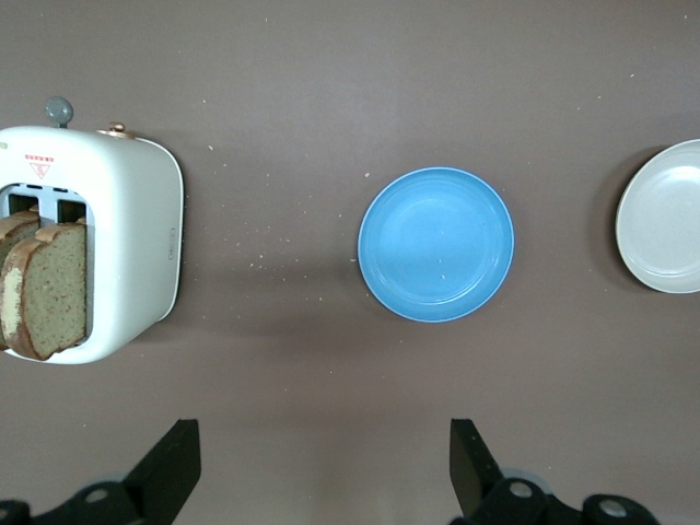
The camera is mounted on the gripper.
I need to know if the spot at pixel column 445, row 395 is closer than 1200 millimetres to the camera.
Yes

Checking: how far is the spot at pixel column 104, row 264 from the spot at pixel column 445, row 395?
About 464 millimetres.

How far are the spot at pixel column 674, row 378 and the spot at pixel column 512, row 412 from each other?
Just about 242 millimetres.

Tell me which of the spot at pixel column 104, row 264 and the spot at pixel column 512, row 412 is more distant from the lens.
I'd go with the spot at pixel column 512, row 412.

